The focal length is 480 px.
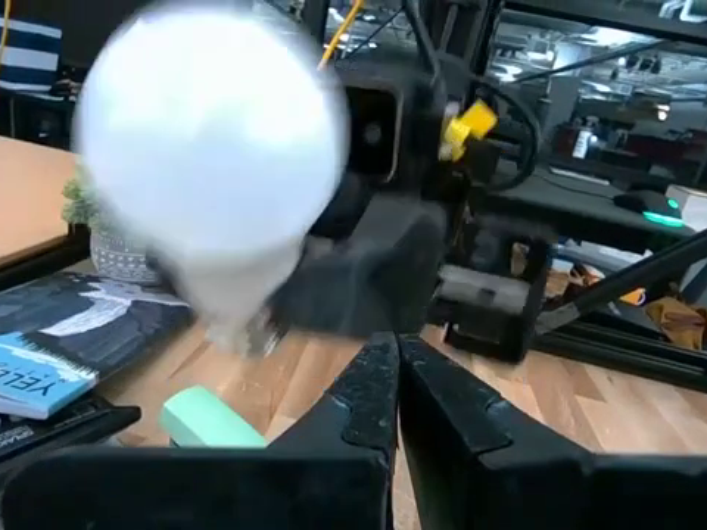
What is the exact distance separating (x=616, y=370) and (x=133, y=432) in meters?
0.49

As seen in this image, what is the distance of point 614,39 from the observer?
9.878 feet

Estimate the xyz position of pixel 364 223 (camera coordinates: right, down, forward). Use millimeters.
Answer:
(4, -15, 175)

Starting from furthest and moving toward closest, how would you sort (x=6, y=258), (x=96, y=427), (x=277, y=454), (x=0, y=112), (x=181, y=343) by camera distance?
1. (x=0, y=112)
2. (x=6, y=258)
3. (x=181, y=343)
4. (x=96, y=427)
5. (x=277, y=454)

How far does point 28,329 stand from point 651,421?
53.6cm

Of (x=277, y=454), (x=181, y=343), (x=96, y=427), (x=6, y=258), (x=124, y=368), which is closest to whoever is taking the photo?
(x=277, y=454)

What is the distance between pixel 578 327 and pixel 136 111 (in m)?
0.58

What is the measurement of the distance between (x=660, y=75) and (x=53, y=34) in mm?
3300

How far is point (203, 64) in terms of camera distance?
0.10 meters

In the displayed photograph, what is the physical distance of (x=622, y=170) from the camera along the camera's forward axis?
3081mm

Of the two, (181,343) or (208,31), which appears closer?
(208,31)

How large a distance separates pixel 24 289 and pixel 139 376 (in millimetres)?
155

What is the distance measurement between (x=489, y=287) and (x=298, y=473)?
0.17 metres

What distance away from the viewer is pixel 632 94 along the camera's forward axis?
306.2 cm

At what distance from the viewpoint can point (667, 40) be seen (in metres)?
2.91

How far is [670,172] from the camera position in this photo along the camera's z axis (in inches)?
118.93

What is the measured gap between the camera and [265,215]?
0.347ft

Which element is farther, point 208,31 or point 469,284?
point 469,284

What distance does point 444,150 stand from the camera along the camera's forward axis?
0.740 ft

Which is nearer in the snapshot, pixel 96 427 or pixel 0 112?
pixel 96 427

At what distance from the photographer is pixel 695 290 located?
126.3 centimetres

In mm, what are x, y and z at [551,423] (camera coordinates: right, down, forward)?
(170, 136, 413)

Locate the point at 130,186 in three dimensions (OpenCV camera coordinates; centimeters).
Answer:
(-4.7, -1.6, 9.8)
